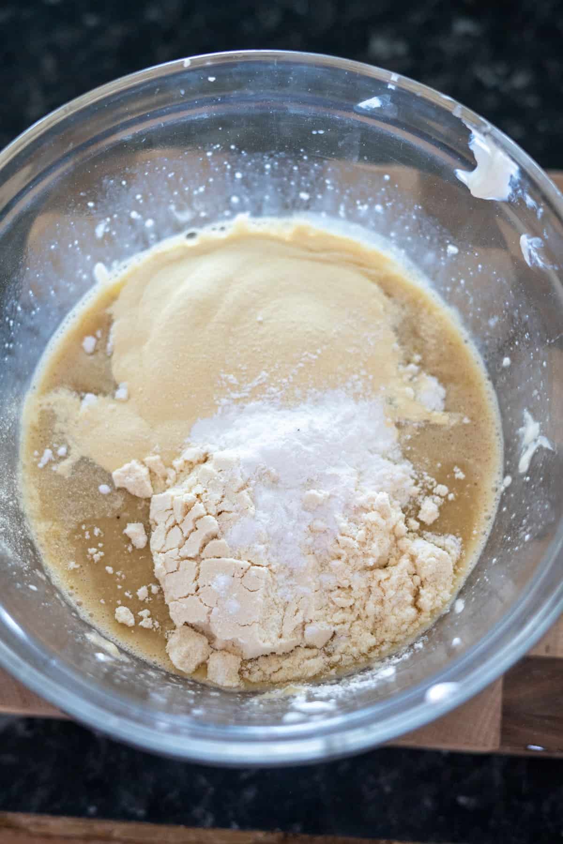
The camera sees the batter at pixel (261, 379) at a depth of 414 mm.
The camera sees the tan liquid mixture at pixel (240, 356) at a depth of 417 mm.
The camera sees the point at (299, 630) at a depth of 388 mm.
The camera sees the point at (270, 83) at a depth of 423 mm.
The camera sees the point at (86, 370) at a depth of 430 mm.
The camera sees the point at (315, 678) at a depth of 394 mm.
